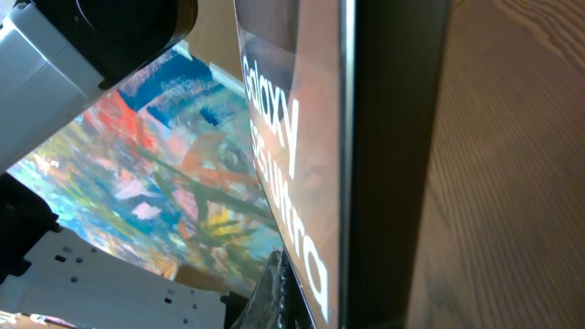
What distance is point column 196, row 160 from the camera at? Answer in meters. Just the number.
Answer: 0.996
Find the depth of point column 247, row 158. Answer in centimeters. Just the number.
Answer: 95.6
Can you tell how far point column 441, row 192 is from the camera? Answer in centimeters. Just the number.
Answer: 37.3
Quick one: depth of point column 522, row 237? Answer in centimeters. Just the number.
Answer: 27.1
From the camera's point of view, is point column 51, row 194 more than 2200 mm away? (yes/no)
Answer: no
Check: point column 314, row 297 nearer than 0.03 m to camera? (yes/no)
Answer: no
